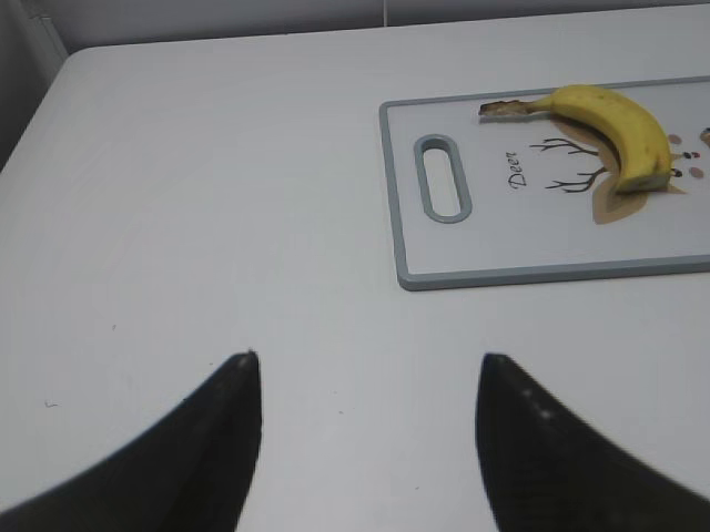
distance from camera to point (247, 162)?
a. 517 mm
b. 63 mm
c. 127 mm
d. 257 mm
a
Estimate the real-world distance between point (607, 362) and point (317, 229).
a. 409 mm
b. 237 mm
b
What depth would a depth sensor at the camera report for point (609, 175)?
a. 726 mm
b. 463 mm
b
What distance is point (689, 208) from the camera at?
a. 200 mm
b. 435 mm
b
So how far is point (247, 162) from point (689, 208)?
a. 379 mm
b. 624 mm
a
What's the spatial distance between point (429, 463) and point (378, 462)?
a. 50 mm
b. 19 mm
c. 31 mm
c
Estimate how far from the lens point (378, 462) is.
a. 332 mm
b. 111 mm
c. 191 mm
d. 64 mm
a
